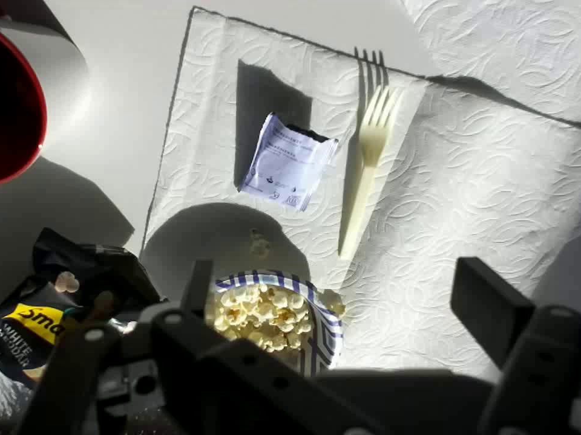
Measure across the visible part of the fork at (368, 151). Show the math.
True span ~ 14.8 cm
Edge pixels: (338, 250), (389, 86)
Span in the image = sqrt((389 - 338)**2 + (250 - 86)**2) = 172 px
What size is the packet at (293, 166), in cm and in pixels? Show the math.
True span ~ 5.8 cm
Edge pixels: (255, 151), (320, 178)
Span in the image = sqrt((320 - 255)**2 + (178 - 151)**2) = 70 px
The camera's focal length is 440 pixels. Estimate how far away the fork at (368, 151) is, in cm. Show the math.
Distance from the camera = focal length * true span / span in the image = 440 * 14.8 / 172 = 37.9 cm
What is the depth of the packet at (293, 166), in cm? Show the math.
Distance from the camera = focal length * true span / span in the image = 440 * 5.8 / 70 = 36.5 cm
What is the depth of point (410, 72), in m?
0.349
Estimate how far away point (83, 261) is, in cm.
35.2
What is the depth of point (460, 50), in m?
0.343
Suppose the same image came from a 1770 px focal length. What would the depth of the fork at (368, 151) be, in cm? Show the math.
Distance from the camera = focal length * true span / span in the image = 1770 * 14.8 / 172 = 152.3 cm
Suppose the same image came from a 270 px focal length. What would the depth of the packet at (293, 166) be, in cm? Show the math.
Distance from the camera = focal length * true span / span in the image = 270 * 5.8 / 70 = 22.4 cm
